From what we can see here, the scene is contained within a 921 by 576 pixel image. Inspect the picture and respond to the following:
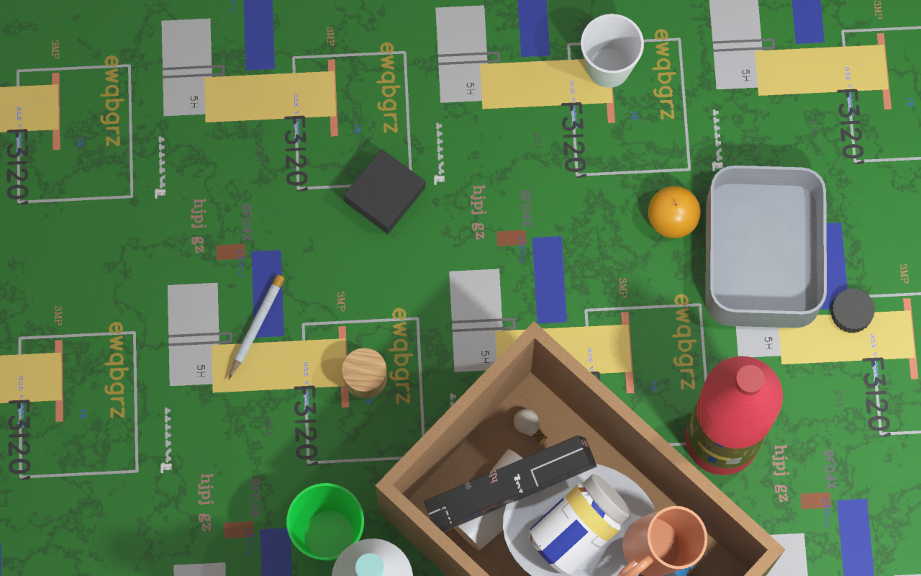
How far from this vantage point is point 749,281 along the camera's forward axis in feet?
10.324

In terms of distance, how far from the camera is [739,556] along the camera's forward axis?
3.034 metres

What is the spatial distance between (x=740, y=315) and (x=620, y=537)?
0.312 meters

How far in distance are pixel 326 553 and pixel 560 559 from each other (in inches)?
12.45

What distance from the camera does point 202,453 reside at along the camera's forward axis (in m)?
3.094

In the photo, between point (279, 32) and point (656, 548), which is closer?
point (656, 548)

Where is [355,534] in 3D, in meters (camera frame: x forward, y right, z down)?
(3.038, -0.123, 0.286)

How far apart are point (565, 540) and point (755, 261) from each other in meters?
0.475

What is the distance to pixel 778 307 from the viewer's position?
3138 millimetres

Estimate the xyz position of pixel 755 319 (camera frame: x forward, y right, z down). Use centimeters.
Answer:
(310.1, 35.1, 3.7)

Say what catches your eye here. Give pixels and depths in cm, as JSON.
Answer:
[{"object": "bulb", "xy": [529, 425], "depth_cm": 307.3}, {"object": "cylinder", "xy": [364, 373], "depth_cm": 308.1}]

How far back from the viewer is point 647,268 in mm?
3154

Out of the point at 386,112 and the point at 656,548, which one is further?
the point at 386,112

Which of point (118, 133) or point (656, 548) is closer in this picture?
point (656, 548)

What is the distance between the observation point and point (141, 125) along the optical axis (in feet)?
10.505

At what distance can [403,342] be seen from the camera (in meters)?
3.130

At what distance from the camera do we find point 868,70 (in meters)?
3.221

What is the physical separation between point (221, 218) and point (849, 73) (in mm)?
791
